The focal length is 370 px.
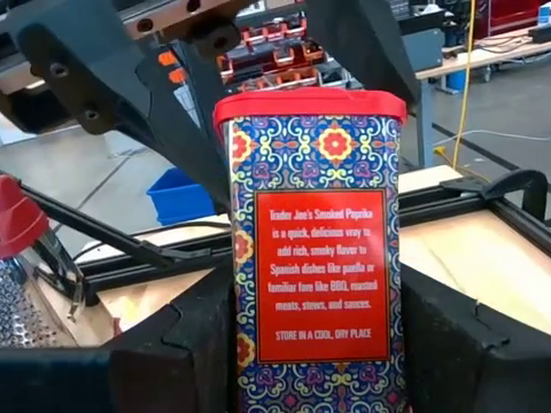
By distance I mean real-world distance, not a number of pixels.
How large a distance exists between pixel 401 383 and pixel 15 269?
40.3cm

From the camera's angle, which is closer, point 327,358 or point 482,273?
point 327,358

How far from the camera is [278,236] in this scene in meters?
0.082

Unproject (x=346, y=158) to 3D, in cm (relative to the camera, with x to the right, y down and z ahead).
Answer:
(1.6, -1.1, 8.3)

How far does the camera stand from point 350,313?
0.081m

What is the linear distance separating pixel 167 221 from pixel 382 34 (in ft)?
7.511

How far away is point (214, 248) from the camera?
1.967ft

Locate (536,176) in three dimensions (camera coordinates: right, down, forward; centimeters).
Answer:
(38.3, -4.5, 54.5)

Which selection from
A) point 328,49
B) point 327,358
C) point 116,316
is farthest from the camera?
point 116,316

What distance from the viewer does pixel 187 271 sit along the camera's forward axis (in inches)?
22.74

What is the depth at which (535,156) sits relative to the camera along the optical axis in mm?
2533

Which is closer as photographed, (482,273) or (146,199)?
(482,273)

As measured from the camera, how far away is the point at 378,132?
0.275 feet

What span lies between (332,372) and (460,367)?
1.05 inches

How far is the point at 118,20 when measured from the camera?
0.114m

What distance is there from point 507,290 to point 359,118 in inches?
16.64

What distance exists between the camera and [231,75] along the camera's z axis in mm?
2076
